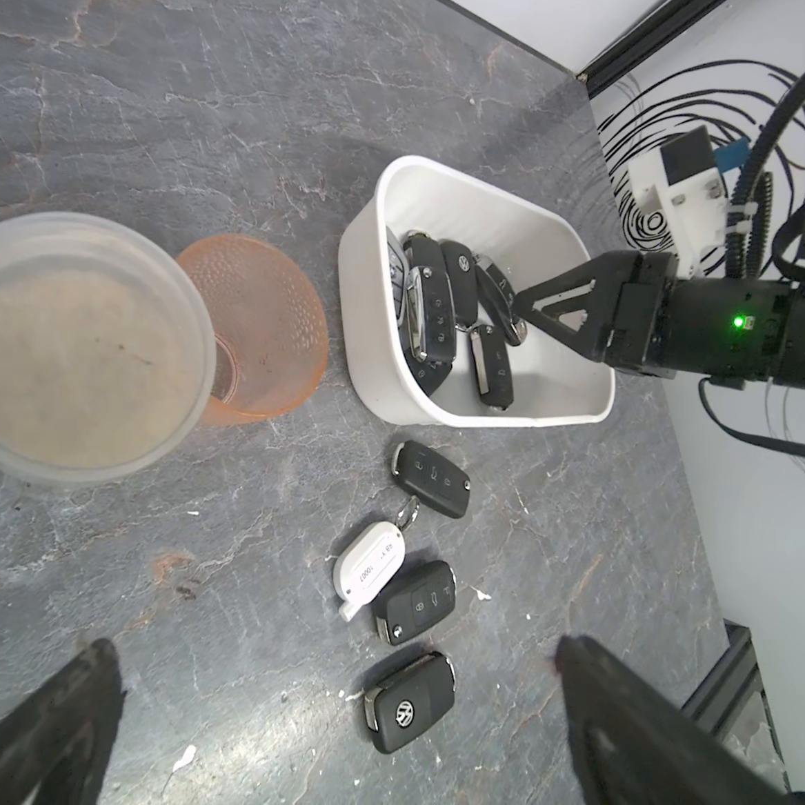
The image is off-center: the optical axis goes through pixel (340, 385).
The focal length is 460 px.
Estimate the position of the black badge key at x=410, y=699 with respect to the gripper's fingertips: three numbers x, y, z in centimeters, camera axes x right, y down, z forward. (4.2, 11.7, 17.7)
